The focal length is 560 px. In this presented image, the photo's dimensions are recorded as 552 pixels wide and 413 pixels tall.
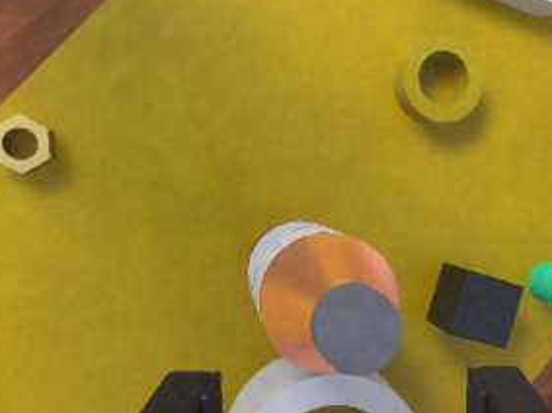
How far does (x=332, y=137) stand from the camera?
0.335m

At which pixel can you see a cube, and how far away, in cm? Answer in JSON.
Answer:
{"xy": [474, 304], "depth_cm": 30.9}

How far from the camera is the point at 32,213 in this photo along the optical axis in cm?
32.0

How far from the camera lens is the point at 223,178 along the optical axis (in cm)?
32.9

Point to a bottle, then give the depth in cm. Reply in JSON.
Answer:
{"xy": [342, 316], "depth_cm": 18.6}

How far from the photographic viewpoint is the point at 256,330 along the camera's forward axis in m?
0.335

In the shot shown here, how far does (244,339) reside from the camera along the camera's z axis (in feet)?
1.096

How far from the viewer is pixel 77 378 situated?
32.5cm

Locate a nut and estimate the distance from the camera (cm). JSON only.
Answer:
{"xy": [10, 131], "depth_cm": 30.8}

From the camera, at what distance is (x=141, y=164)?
32.5cm

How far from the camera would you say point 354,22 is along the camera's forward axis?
1.096 ft
